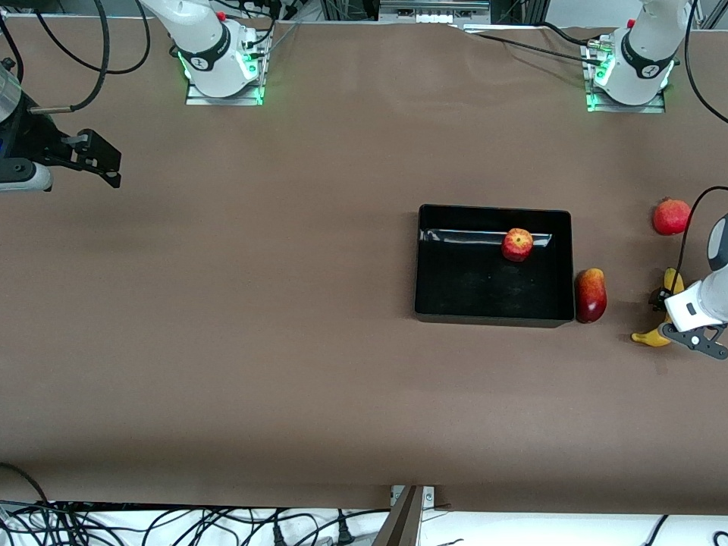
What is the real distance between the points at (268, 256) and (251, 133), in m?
0.337
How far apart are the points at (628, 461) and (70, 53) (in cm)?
166.9
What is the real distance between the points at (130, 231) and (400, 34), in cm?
83.6
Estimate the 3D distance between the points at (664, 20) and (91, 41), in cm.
141.5
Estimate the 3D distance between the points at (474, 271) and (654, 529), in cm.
61.6
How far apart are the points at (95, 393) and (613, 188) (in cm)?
123.0
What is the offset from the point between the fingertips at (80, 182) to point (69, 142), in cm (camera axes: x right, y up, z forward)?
5.0, 3.1, -9.0
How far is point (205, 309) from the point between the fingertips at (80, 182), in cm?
44.6
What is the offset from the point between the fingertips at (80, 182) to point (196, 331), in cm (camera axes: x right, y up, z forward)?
-1.1, -25.3, 37.8
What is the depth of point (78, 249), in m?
1.132
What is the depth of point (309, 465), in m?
0.980
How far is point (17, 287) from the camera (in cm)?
110.0
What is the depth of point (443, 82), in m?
1.265
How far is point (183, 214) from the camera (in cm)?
116.1
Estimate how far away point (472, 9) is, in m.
2.204
